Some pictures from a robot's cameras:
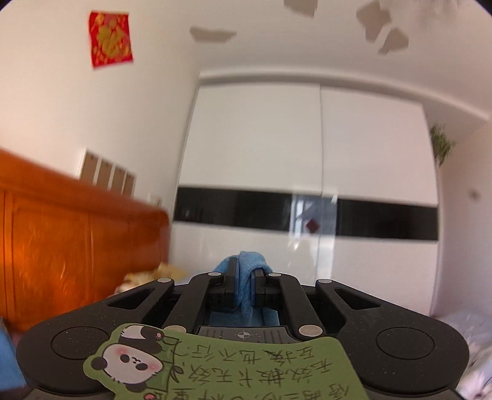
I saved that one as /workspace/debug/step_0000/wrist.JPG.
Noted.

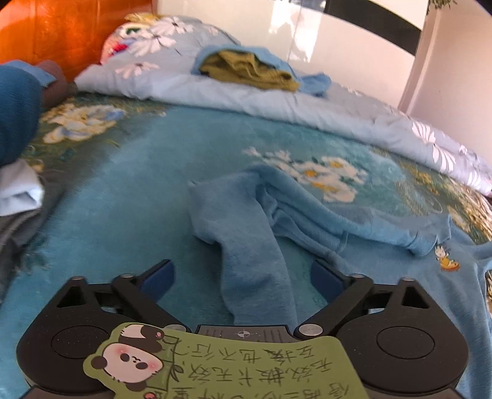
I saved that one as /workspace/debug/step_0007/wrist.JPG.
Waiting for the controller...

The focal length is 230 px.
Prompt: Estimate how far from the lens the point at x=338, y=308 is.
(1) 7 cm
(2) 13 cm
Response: (1) 7 cm

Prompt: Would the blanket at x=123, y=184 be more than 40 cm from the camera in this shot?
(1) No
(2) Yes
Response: (1) No

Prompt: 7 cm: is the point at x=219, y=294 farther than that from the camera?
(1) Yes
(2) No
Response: (1) Yes

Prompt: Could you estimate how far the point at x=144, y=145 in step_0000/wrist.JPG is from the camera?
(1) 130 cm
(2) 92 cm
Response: (1) 130 cm

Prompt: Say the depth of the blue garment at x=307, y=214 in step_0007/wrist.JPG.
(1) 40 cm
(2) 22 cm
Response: (2) 22 cm

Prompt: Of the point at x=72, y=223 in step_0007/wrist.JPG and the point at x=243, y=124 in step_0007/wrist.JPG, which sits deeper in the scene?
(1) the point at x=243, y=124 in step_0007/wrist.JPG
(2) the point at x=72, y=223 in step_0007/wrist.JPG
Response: (1) the point at x=243, y=124 in step_0007/wrist.JPG

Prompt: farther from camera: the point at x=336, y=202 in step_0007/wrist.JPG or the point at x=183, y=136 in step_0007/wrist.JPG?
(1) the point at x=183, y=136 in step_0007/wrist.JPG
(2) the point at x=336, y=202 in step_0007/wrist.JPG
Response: (1) the point at x=183, y=136 in step_0007/wrist.JPG

